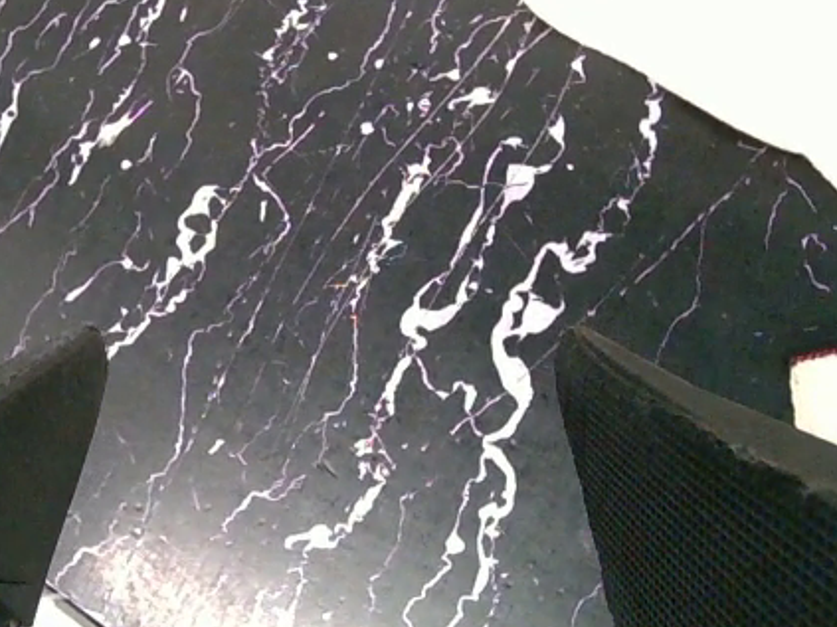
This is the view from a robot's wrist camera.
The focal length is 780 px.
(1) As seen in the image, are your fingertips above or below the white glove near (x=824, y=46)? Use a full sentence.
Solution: The fingertips appear below the white glove near (x=824, y=46) in the image.
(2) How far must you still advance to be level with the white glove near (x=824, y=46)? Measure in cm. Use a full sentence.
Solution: Ignoring sideways offset, the white glove near (x=824, y=46) is ahead of the fingertips along the approach axis by 18.4 cm.
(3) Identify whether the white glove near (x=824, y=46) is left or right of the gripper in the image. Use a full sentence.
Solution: Measured against the claw, the white glove near (x=824, y=46) lies right.
